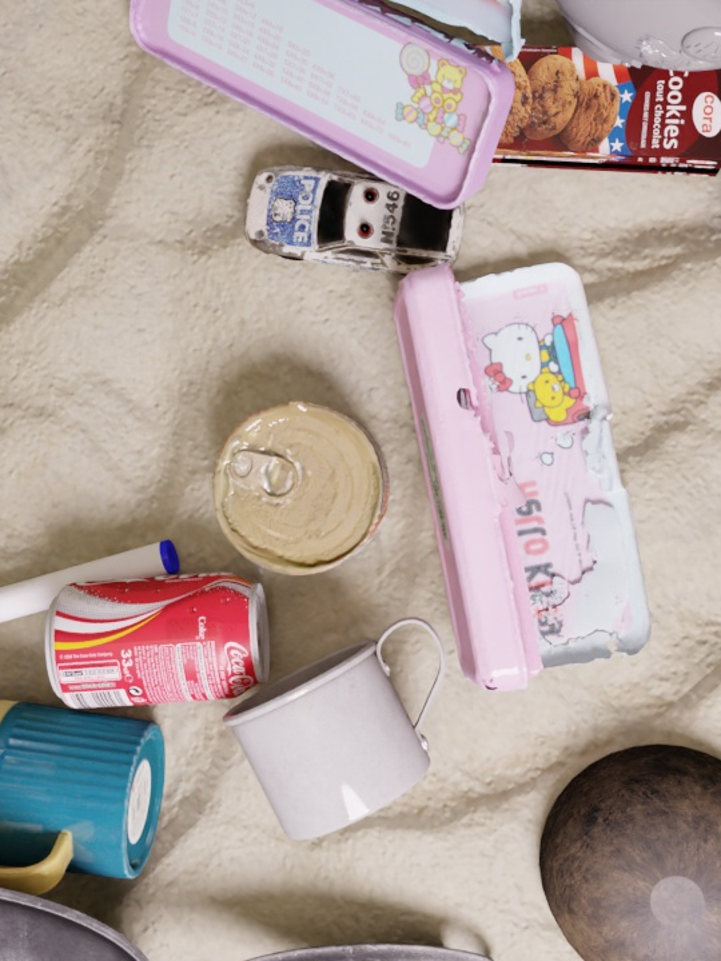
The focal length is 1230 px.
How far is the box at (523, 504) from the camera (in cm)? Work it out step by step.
Edge pixels: (445, 266), (526, 685)
True span ≈ 20.5 cm
Span in the image = √((526 − 445)² + (685 − 266)²) = 427 px
Depth = focal length × true span / span in the image = 1230 × 20.5 / 427 = 59.1 cm
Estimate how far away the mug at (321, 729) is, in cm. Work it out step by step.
Edge pixels: (246, 758), (445, 658)
True span ≈ 10.9 cm
Span in the image = √((445 − 246)² + (758 − 658)²) = 223 px
Depth = focal length × true span / span in the image = 1230 × 10.9 / 223 = 60.1 cm
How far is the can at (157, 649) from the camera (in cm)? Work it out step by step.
Edge pixels: (45, 649), (267, 632)
True span ≈ 11.3 cm
Span in the image = √((267 − 45)² + (649 − 632)²) = 223 px
Depth = focal length × true span / span in the image = 1230 × 11.3 / 223 = 62.3 cm
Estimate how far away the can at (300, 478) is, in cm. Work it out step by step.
Edge pixels: (212, 488), (388, 488)
True span ≈ 8.9 cm
Span in the image = 388 − 212 = 176 px
Depth = focal length × true span / span in the image = 1230 × 8.9 / 176 = 62.2 cm
